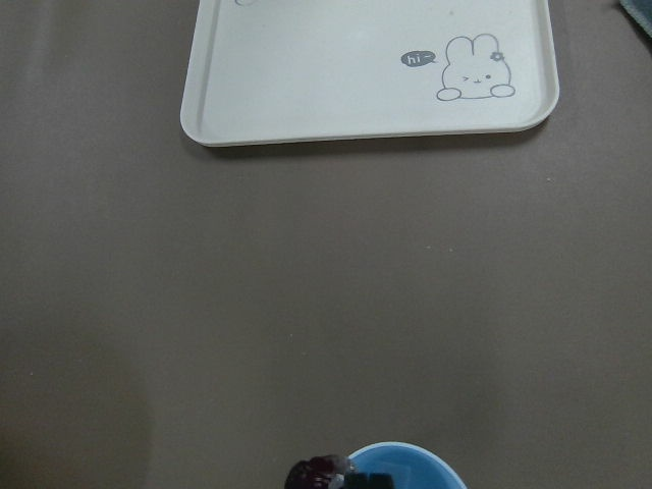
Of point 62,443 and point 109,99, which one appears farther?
point 109,99

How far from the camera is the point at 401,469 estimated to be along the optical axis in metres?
0.238

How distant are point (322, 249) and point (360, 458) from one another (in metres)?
0.162

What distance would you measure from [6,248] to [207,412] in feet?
0.794

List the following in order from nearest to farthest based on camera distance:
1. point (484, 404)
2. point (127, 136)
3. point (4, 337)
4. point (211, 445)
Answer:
point (484, 404) < point (211, 445) < point (4, 337) < point (127, 136)

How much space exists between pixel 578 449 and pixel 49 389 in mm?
375

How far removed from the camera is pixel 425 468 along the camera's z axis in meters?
0.231

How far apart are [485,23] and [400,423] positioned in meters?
0.325

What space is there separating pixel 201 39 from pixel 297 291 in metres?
0.267

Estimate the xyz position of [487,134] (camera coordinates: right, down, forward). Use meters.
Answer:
(0.123, -0.083, 0.363)

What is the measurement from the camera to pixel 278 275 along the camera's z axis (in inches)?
14.09

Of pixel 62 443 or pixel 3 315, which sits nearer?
pixel 62 443

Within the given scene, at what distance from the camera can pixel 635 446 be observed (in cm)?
28.0

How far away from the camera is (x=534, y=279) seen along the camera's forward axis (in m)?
0.322

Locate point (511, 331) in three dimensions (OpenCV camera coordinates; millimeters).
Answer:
(123, 59, 314)

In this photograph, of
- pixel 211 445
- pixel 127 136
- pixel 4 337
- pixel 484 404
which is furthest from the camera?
pixel 127 136

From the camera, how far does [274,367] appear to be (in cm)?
33.6

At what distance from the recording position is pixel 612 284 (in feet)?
1.023

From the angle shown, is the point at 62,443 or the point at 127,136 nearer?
the point at 62,443

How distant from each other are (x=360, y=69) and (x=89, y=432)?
0.357 meters

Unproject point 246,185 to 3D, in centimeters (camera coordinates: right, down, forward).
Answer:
(-6.7, -4.7, 38.9)

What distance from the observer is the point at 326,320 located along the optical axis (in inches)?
13.38

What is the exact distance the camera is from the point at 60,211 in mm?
416
